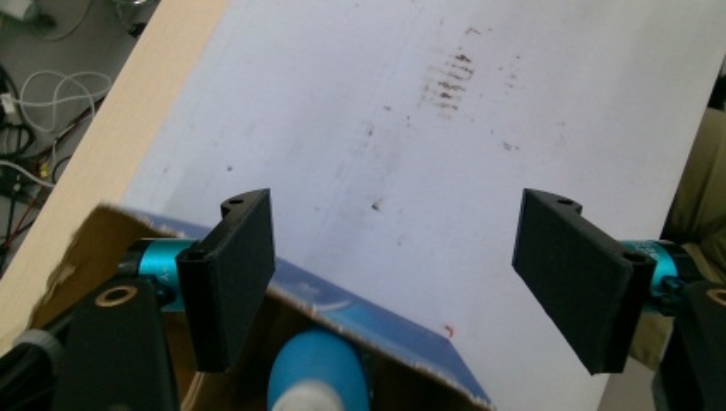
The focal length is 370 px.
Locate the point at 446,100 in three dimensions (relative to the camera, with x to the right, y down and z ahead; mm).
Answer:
(85, -108, 380)

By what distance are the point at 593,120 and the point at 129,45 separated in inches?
51.73

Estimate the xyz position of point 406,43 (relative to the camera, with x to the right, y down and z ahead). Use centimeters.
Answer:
(4.6, -17.1, 39.2)

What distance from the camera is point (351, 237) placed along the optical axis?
365 mm

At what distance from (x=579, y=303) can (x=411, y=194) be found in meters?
0.288

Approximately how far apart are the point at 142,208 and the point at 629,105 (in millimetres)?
504

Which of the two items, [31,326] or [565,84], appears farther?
[565,84]

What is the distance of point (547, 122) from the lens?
14.61 inches

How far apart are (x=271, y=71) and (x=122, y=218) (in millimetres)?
229

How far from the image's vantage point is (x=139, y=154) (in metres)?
0.408

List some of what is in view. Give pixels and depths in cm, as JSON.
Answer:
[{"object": "bottle", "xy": [317, 377], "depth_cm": 17.4}]

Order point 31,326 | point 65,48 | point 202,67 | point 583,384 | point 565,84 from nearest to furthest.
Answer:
1. point 31,326
2. point 583,384
3. point 565,84
4. point 202,67
5. point 65,48

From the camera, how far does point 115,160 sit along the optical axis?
1.342 ft

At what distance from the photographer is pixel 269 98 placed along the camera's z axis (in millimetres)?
392

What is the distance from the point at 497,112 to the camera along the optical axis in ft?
1.231

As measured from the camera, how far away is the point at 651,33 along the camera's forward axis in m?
0.379

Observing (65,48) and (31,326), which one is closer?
(31,326)

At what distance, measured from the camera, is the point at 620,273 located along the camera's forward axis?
70mm
